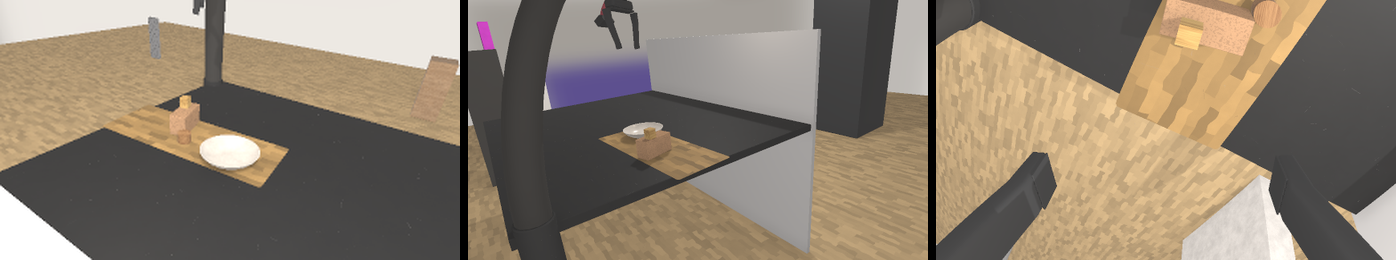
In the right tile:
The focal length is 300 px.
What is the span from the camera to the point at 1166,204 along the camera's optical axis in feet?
5.72

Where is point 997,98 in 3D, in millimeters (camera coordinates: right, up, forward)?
(-906, 159, 1414)

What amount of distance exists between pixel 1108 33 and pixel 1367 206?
74.7cm

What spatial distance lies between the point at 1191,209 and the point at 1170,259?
705 mm

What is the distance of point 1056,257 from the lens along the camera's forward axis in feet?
8.13

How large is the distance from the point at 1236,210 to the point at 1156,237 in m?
0.70

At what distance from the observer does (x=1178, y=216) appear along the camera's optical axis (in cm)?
180.9

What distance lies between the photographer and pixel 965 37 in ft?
3.96

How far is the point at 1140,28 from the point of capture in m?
0.45

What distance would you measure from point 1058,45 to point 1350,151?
0.61 meters

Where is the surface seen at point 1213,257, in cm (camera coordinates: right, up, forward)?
(25.3, -70.1, 152.4)

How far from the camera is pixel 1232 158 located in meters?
1.46

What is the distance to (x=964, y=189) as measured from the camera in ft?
6.71

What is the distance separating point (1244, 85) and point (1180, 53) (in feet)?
0.40

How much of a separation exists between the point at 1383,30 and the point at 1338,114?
181mm

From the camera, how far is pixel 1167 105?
53.0 cm

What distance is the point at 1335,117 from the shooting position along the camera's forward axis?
1.634 feet

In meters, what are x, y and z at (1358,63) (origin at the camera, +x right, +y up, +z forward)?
(0.329, 0.113, 0.425)
